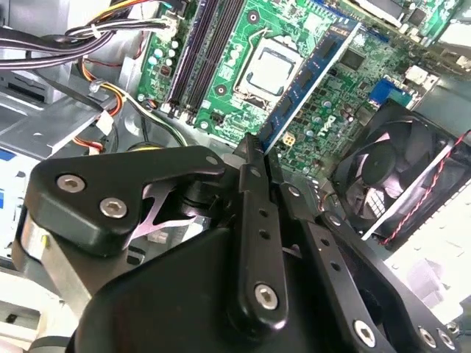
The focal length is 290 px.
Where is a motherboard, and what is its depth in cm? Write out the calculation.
Location: (275, 49)
Opposite edges: (138, 88), (431, 88)
Size in the image = 431 - 138 = 293 px
Real size ≈ 28.1 cm
Distance from the camera = focal length · real size / size in the image = 290 · 28.1 / 293 = 27.8 cm
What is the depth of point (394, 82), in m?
0.289
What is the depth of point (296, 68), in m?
0.285
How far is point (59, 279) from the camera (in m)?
0.072
